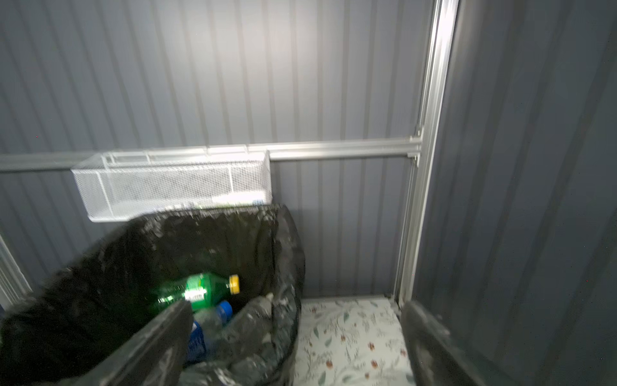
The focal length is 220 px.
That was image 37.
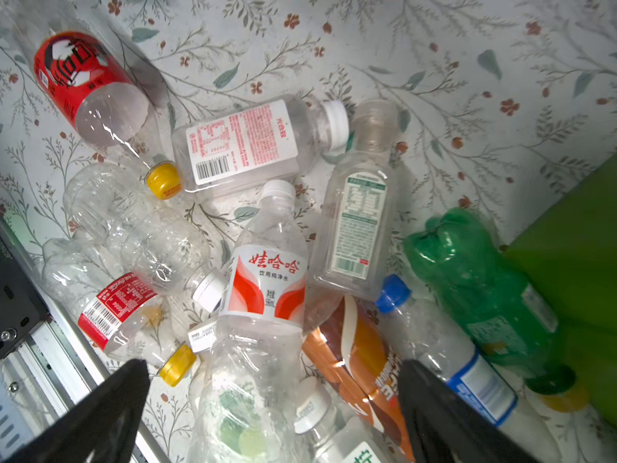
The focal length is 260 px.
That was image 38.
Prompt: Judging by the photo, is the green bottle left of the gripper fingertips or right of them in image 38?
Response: right

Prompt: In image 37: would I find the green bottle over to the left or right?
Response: left

